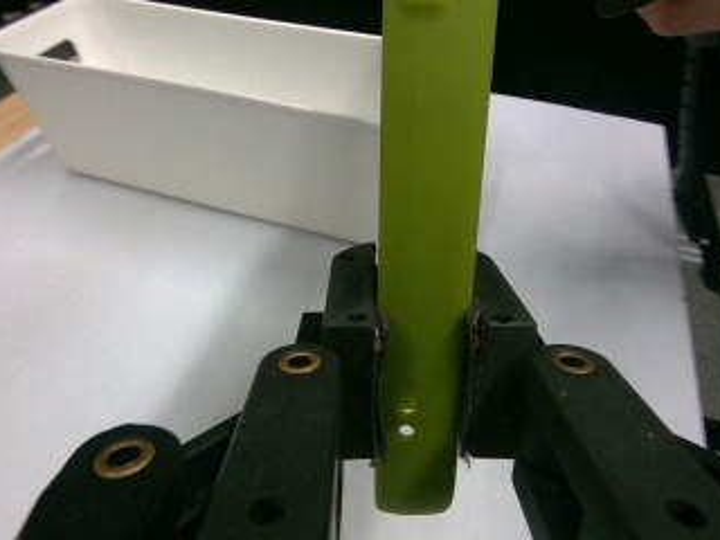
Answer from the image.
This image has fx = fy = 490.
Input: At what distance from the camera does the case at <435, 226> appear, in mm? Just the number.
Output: 79
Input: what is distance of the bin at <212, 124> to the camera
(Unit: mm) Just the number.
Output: 274
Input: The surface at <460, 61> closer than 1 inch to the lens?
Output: no
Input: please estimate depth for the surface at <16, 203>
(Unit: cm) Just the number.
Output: 33.8
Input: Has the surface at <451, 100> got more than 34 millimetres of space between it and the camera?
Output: yes
